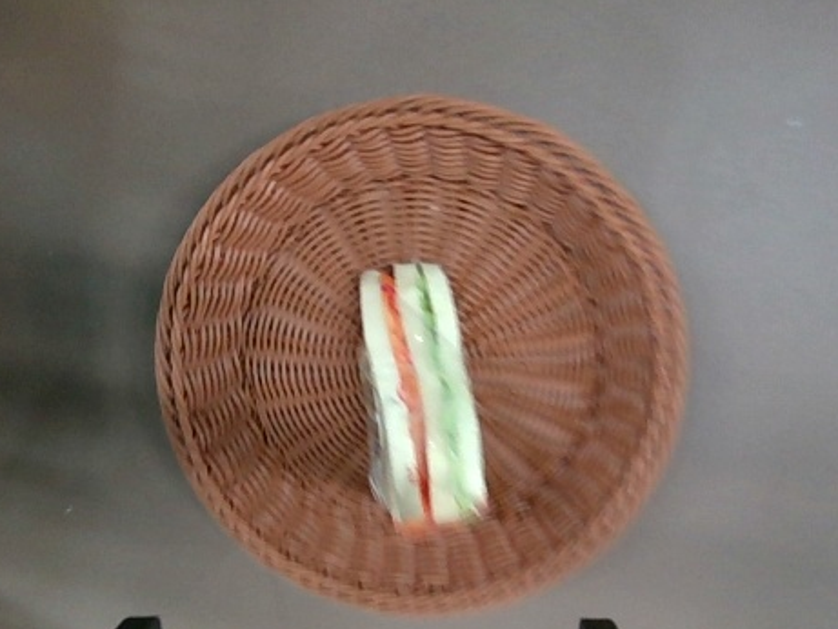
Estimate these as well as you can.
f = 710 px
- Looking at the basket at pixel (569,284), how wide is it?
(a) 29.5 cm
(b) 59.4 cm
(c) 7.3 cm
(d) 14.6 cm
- (a)
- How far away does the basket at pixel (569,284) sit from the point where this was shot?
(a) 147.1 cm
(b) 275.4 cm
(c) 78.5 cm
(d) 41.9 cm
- (d)
